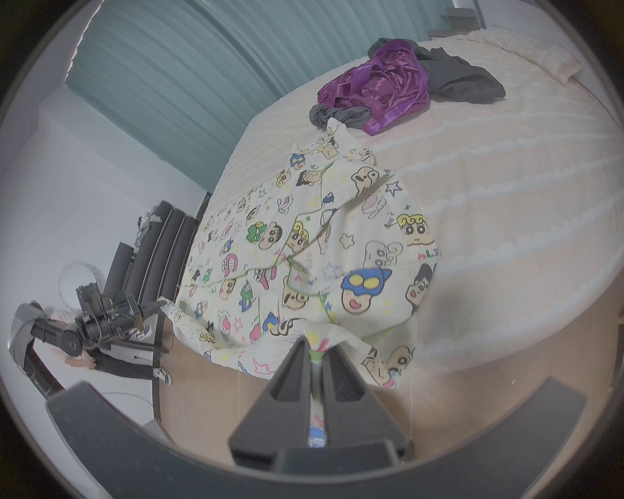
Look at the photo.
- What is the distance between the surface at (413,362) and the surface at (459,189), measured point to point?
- 8.2 inches
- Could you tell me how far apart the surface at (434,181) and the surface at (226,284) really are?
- 15.1 inches
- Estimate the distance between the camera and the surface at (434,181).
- 7.3 inches
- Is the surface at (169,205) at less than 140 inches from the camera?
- yes
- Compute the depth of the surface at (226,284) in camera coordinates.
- 11.8 inches
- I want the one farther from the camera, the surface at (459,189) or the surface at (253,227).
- the surface at (253,227)
